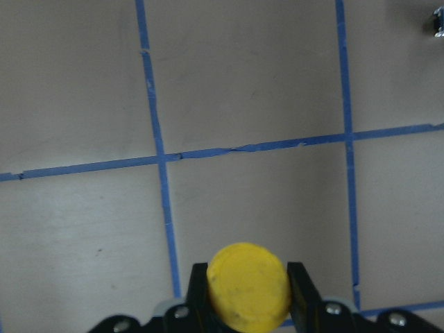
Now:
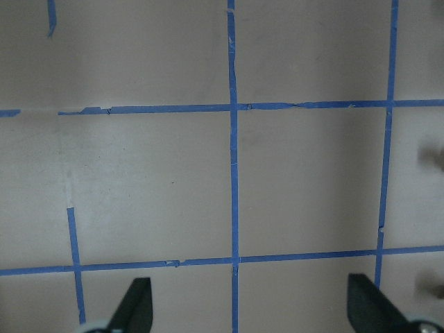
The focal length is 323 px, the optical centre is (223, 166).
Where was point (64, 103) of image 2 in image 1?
out of view
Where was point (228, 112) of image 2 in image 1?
[156, 165]
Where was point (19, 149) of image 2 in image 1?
out of view
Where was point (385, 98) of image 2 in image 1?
[342, 131]
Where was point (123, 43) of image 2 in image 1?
[28, 99]
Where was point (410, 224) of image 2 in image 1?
[393, 277]
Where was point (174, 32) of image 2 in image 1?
[83, 81]
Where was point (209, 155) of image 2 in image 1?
[140, 215]
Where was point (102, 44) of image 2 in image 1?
[5, 102]
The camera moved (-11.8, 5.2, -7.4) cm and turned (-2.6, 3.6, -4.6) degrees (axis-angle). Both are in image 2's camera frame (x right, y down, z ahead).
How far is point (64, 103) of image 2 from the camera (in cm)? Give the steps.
Match in image 1: out of view, so can't triangulate
Depth ≈ 45.8 cm
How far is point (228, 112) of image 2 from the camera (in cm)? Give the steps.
Match in image 1: (156, 165)
Lens distortion: small
With the camera's turn undone = (156, 165) rotated by (2.6, -3.6, 4.6) degrees = (135, 144)
Disparity in x = 135 − 228 = -93 px
Pixels from centre = 135 − 223 = -88 px
Depth = (focal length × move right − pixels from centre × move ahead) / disparity = (323 × (-11.8) − (-88) × (-7.4)) / (-93) = (-3811.4 − 651.2) / (-93) = -4462.6 / (-93) = 48.0 cm
